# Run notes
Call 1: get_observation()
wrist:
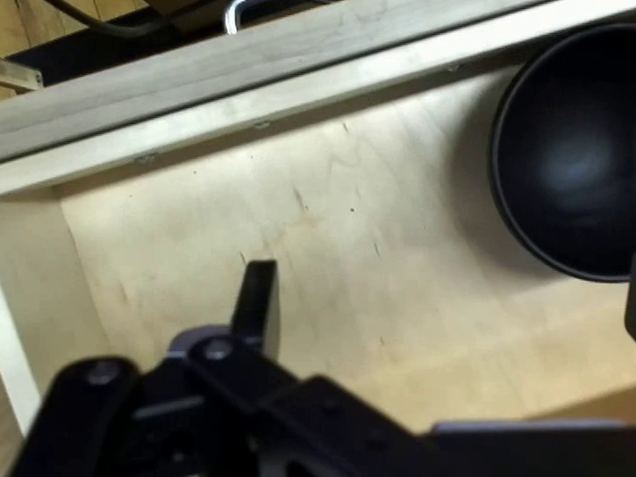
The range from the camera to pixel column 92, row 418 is 96mm.
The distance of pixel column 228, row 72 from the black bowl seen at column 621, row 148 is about 217mm.
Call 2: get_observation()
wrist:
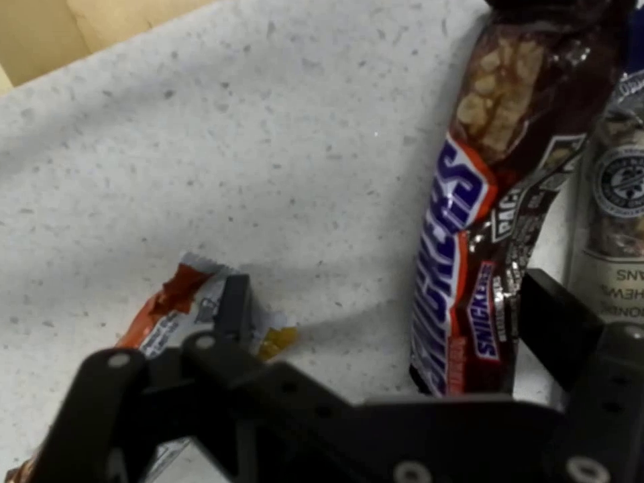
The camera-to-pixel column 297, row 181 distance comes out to 150mm.
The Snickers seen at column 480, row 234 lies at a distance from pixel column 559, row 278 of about 55mm.
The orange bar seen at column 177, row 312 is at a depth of 159mm.
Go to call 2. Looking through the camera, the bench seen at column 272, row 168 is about 148mm away.
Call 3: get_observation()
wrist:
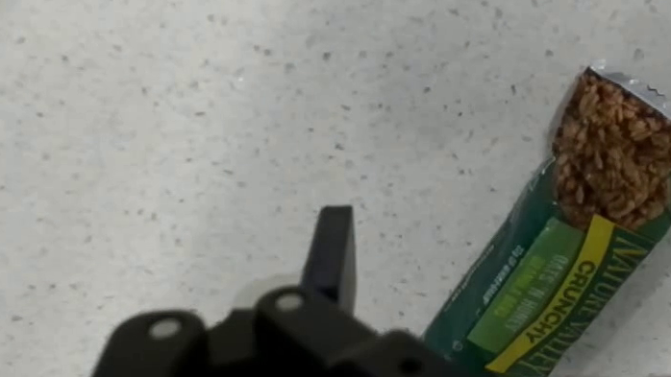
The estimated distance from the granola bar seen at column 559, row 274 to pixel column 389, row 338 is 133mm.
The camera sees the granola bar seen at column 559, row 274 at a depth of 214mm.
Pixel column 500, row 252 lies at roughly 224mm from the camera.
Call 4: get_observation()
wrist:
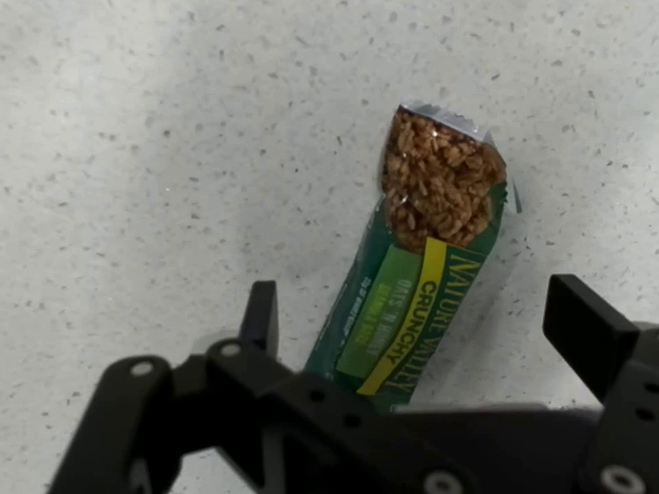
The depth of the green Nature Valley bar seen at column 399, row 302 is 176mm.
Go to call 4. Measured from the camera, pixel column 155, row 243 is 178mm away.
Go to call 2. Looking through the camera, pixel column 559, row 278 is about 167mm away.
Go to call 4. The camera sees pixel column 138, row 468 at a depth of 84mm.
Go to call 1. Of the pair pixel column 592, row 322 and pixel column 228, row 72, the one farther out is pixel column 592, row 322.
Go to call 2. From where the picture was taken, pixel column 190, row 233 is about 157mm away.
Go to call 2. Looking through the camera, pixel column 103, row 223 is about 155mm away.
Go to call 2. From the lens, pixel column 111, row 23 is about 268mm away.
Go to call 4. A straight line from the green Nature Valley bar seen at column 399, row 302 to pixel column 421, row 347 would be 22mm long.
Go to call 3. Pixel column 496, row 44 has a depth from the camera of 204mm.
